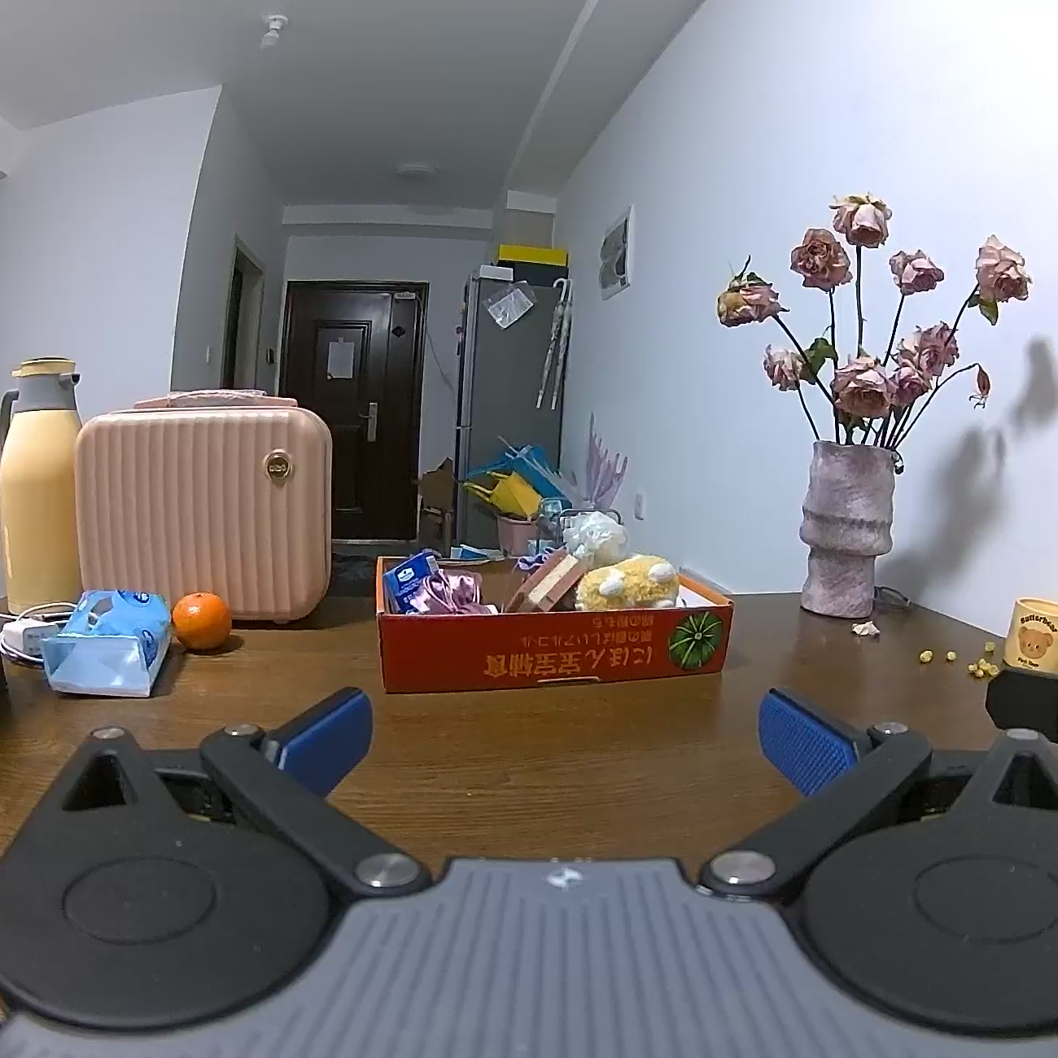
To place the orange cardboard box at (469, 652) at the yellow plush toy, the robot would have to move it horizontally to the right in the image.
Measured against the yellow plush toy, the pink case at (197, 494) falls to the left in the image.
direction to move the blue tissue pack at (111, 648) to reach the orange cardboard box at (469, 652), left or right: right
